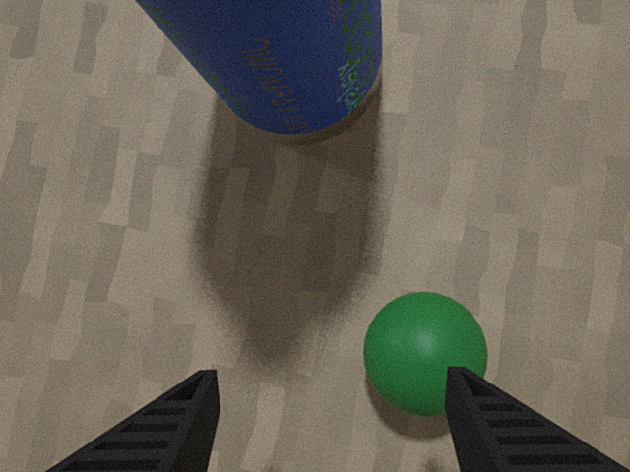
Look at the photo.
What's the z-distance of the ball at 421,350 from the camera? roughly 163 millimeters
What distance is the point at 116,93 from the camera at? roughly 235 millimeters
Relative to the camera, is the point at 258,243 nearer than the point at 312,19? no
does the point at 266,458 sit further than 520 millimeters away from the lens no
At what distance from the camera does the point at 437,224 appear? roughly 209 millimeters
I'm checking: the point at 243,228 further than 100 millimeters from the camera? yes
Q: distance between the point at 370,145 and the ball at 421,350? roughly 91 millimeters
